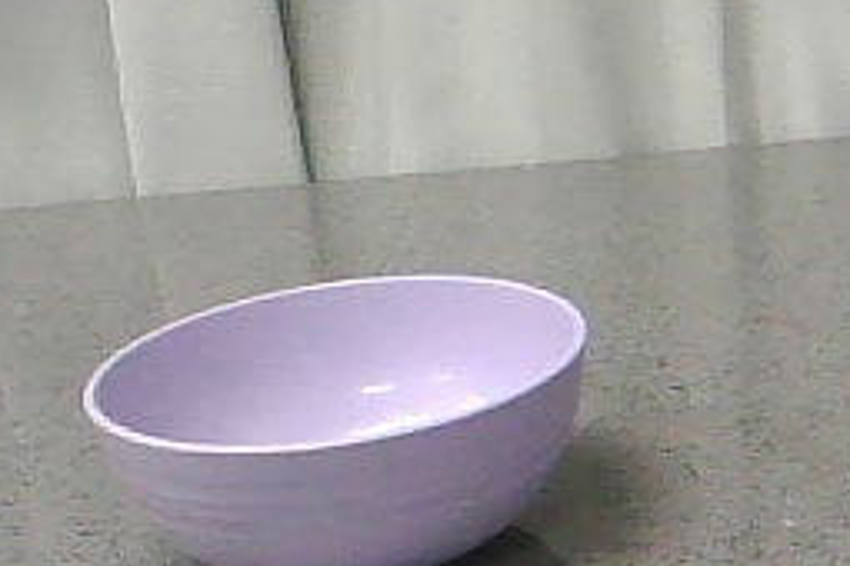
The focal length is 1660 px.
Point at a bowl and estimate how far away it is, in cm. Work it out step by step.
Position in the image: (378, 477)
Edge pixels: (112, 455), (574, 413)
Span in pixels = √((574 − 112)² + (455 − 413)²) = 464 px
Physical span ≈ 11.5 cm
Distance from the camera = focal length × physical span ÷ span in pixels = 1660 × 11.5 ÷ 464 = 41.1 cm
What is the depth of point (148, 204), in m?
0.891
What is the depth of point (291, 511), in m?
0.395
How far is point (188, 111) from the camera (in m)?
0.896
